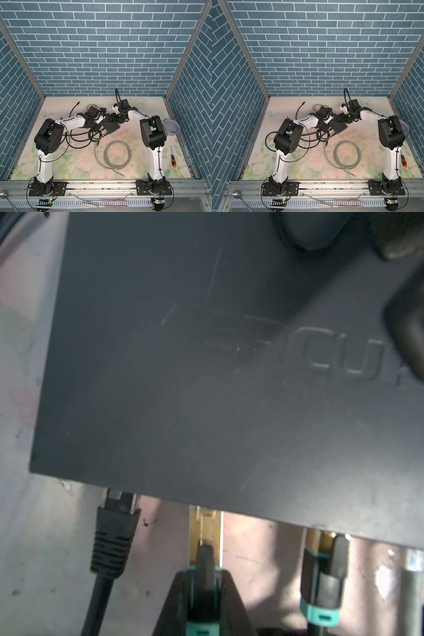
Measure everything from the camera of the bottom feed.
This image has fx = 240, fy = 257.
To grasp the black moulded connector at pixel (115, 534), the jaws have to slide left.
